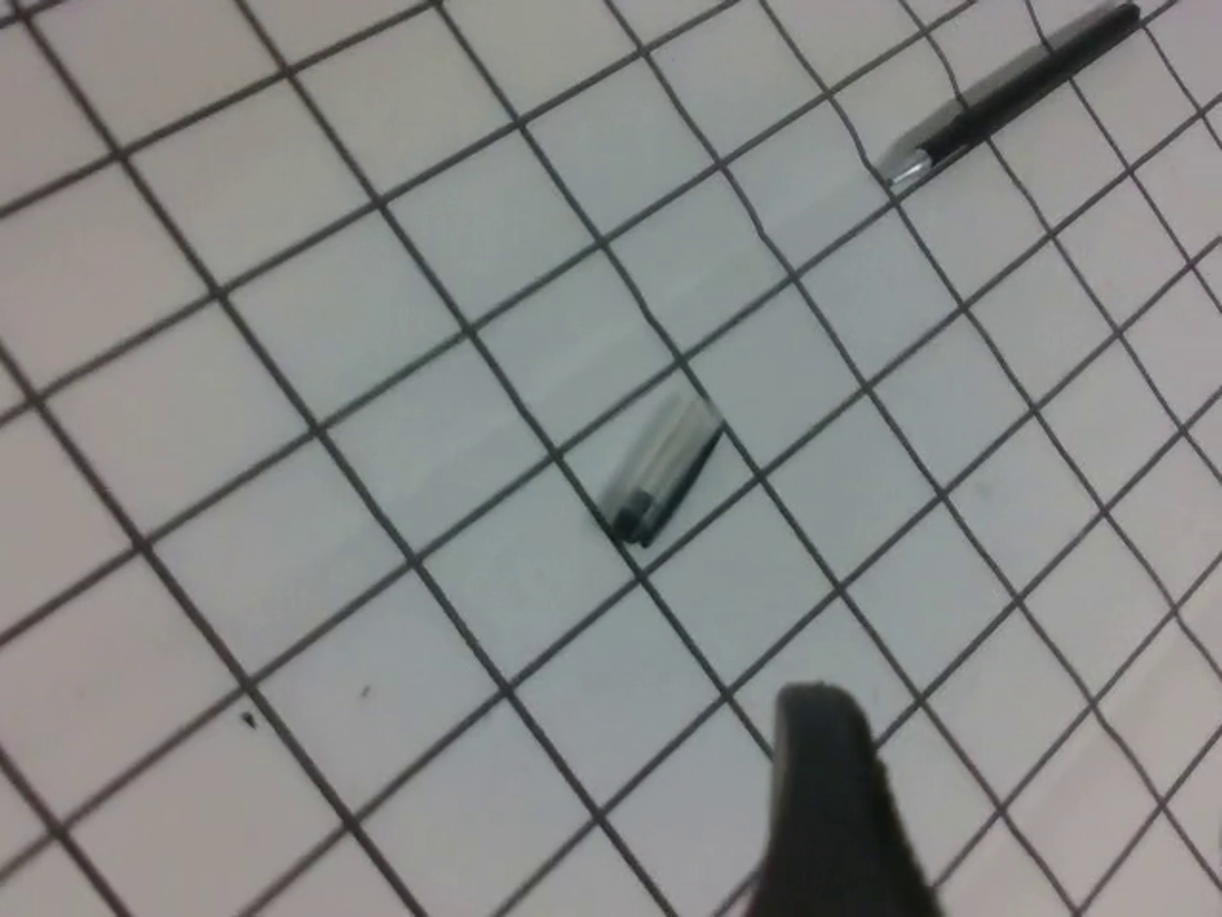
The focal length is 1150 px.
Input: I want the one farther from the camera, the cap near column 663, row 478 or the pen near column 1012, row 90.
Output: The pen, I'd say.
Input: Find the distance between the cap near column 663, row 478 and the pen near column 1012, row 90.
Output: Just about 21.9 centimeters.
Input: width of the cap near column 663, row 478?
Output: Around 2.3 centimeters, I'd say.
